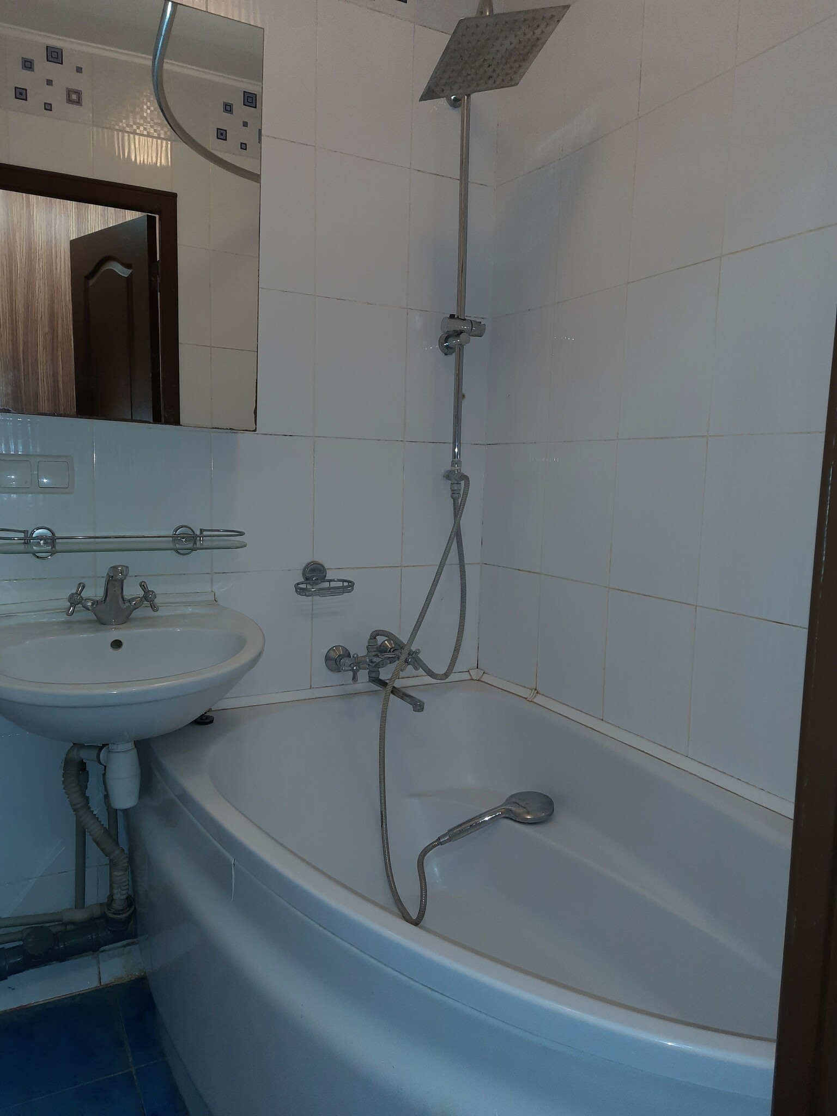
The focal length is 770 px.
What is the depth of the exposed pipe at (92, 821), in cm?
164.0
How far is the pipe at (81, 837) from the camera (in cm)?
170.6
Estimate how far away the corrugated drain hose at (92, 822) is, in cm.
164.0
